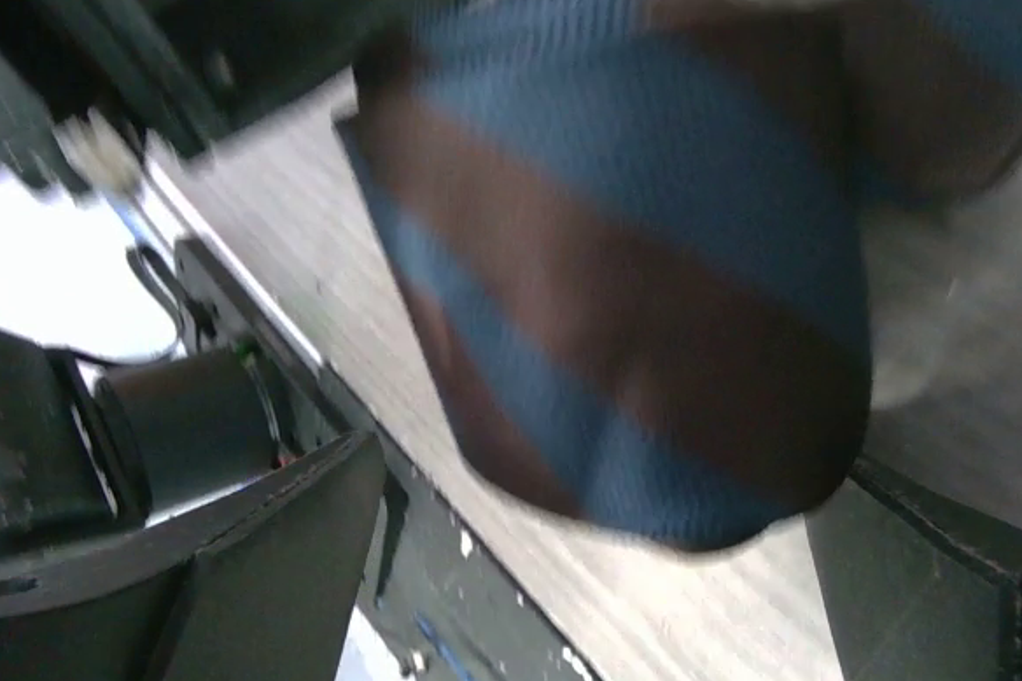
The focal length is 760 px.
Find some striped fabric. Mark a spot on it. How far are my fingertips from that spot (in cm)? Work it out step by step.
Where the fingertips would meet: at (586, 453), depth ≈ 14.9 cm
Striped fabric: at (629, 137), depth ≈ 8.7 cm
Forward = object depth − fingertip depth = 8.7 − 14.9 = -6.2 cm
Right of the fingertips ≈ 0.6 cm
Down from the fingertips ≈ -4.4 cm
Total distance = √(forward² + right² + down²) = √((-6.2)² + 0.6² + (-4.4)²) = 7.6 cm
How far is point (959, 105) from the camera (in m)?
0.110
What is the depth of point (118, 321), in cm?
53.8
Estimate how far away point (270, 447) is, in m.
0.315
